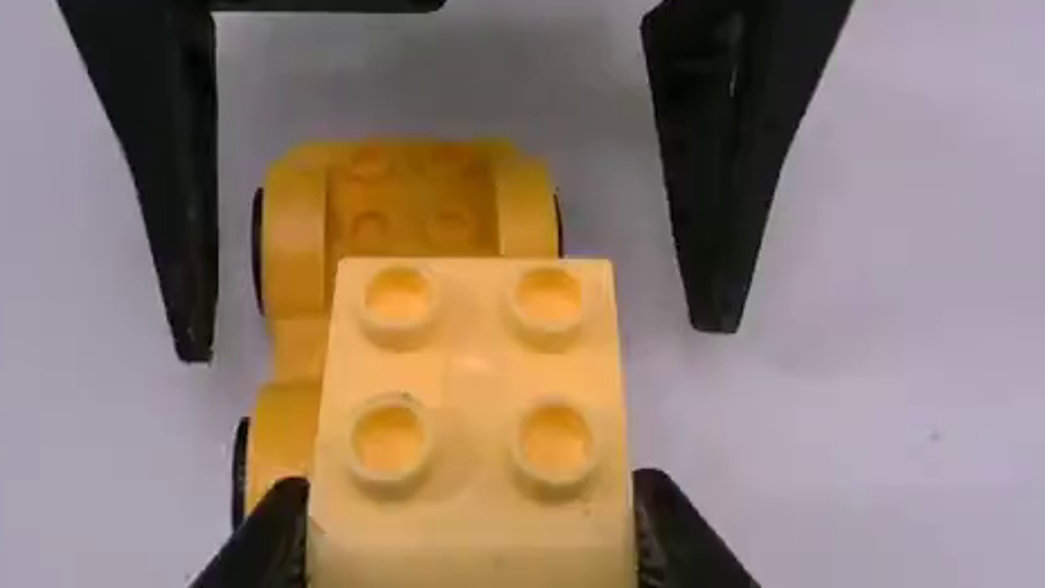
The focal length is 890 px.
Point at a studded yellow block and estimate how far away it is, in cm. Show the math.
Pixel: (469, 512)
Edges: (311, 495), (629, 495)
Span in the image = 629 - 311 = 318 px
Actual span ~ 3.1 cm
Depth = focal length * actual span / span in the image = 890 * 3.1 / 318 = 8.7 cm
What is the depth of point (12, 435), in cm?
16.8
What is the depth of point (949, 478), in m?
0.181
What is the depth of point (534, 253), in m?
0.160
